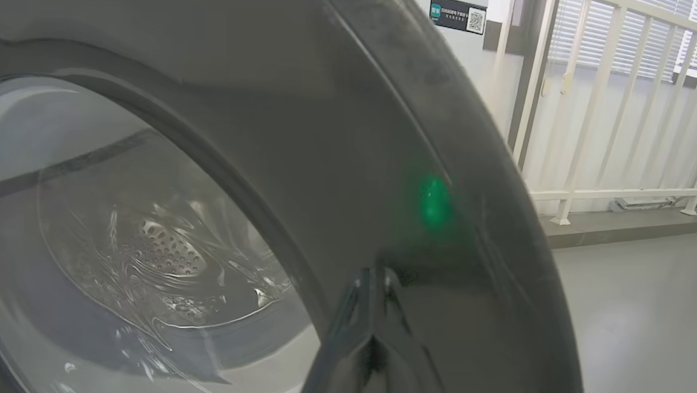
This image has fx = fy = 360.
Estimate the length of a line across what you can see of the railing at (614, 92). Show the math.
Physical size ≈ 89.5 cm
Edges: (578, 198), (646, 3)
Size in the image = √((646 − 578)² + (198 − 3)²) = 207 px
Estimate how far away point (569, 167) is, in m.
1.754
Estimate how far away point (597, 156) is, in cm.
178.6
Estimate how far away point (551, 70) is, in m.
1.518
